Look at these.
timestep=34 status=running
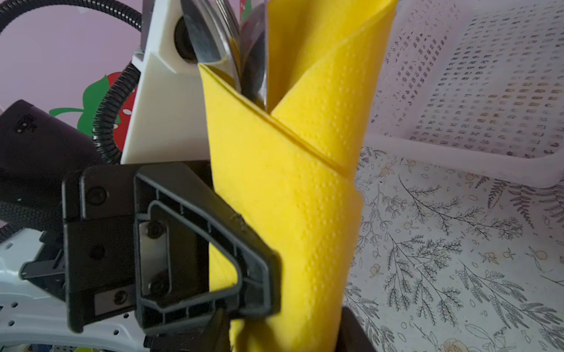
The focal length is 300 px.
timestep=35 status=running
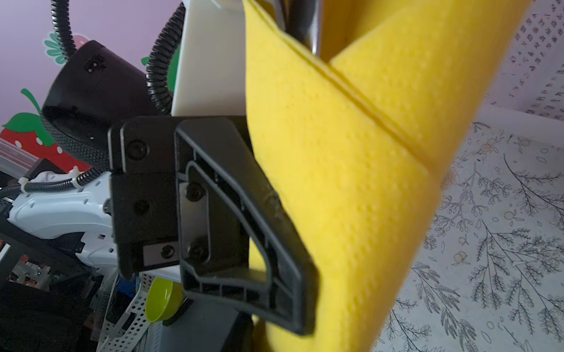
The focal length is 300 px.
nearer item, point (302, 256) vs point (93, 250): Point (302, 256)
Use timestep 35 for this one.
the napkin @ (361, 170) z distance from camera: 5.2 cm
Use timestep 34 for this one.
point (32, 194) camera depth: 17.6 cm
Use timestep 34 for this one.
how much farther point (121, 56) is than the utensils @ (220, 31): 43.1 cm
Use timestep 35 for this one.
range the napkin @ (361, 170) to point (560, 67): 46.9 cm
